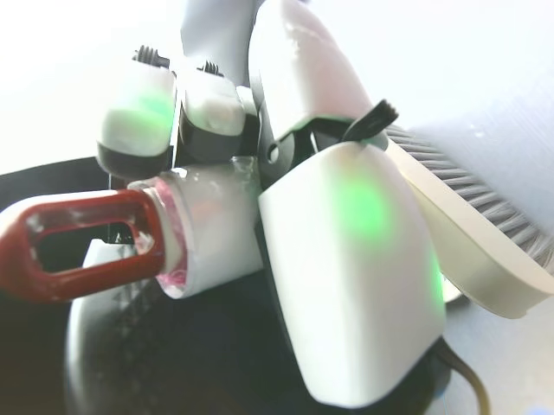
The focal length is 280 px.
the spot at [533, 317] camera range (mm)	185
